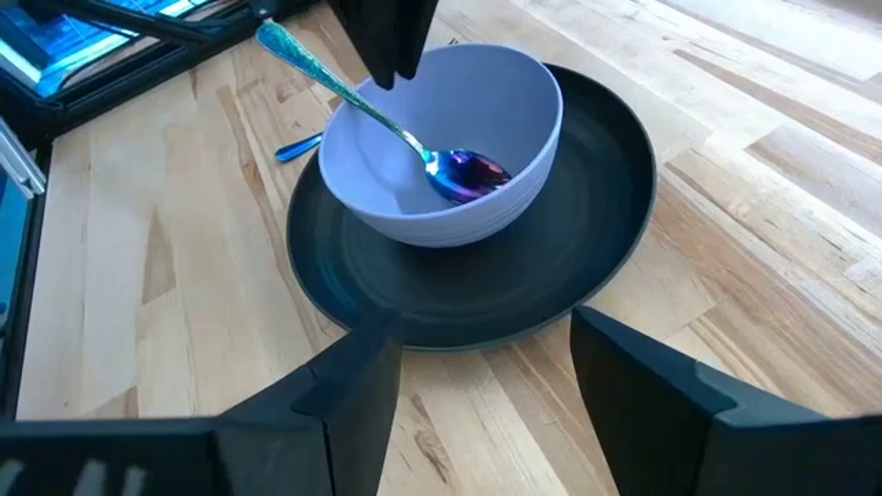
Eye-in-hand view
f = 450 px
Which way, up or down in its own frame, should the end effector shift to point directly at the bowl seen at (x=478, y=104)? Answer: Shift up.
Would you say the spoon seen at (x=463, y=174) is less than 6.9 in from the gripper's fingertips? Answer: no
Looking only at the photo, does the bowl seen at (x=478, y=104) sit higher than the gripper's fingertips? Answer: Yes.
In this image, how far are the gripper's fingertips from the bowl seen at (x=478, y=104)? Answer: The bowl seen at (x=478, y=104) is 24.6 cm away.
